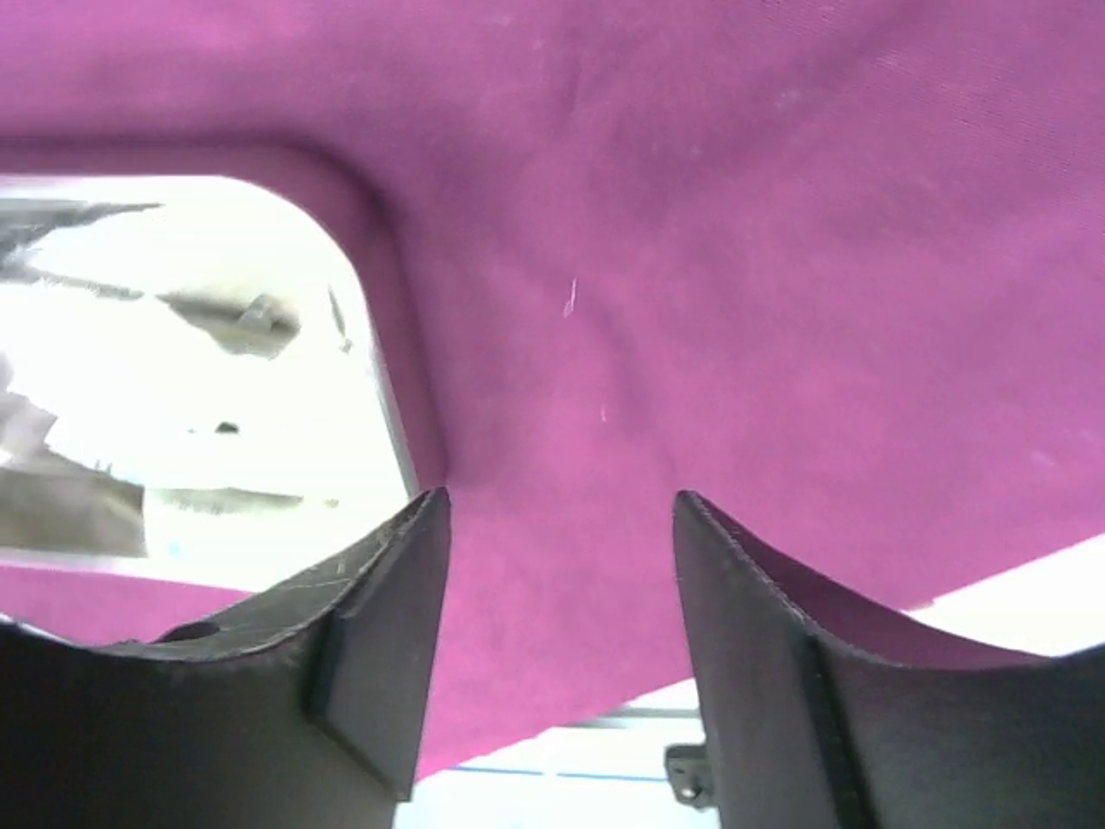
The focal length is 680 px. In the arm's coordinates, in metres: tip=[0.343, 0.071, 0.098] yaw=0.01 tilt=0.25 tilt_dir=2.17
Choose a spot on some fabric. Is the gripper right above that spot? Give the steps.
Fabric: pixel (765, 254)
Spot straight below the gripper: (599, 321)
Error right in the picture ≈ 0.047 m
Error up in the picture ≈ 0.027 m
Picture right, in the arm's axes = (cos(yaw), sin(yaw)) = (cos(0.01), sin(0.01)) = (1.000, 0.010)
Picture up, in the arm's axes = (-sin(yaw), cos(yaw)) = (-0.010, 1.000)
Move = error right × picture right + error up × picture up = 0.047 × (1.000, 0.010) + 0.027 × (-0.010, 1.000) = (0.047, 0.027) m
Target = tip + move = (0.343, 0.071) + (0.047, 0.027) = (0.390, 0.098) m
Length of the move = √(0.047² + 0.027²) = 0.054 m
Lined up (within 0.02 m)? 0.054 ≥ 0.02, so no
